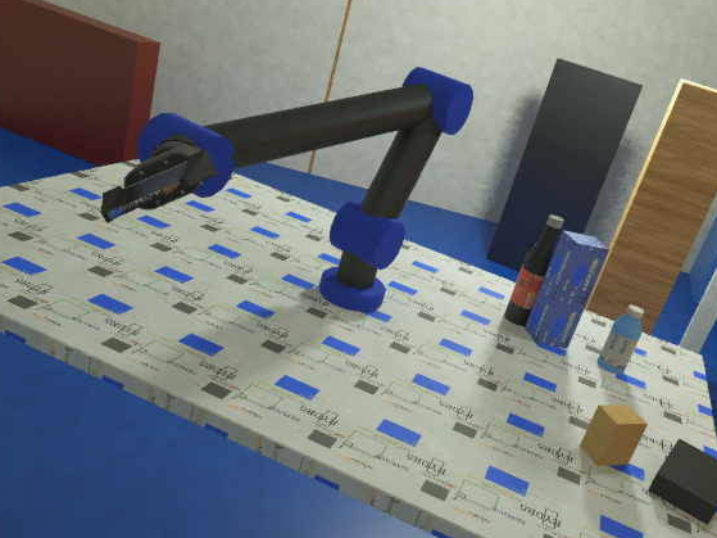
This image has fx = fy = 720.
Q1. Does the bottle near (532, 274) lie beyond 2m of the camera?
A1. no

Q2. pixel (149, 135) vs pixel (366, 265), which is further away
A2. pixel (366, 265)

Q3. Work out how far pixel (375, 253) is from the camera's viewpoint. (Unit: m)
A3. 1.27m

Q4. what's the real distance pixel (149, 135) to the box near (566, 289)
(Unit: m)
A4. 0.79m

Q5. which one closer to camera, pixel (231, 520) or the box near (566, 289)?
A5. the box near (566, 289)

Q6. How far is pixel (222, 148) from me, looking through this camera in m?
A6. 1.07m

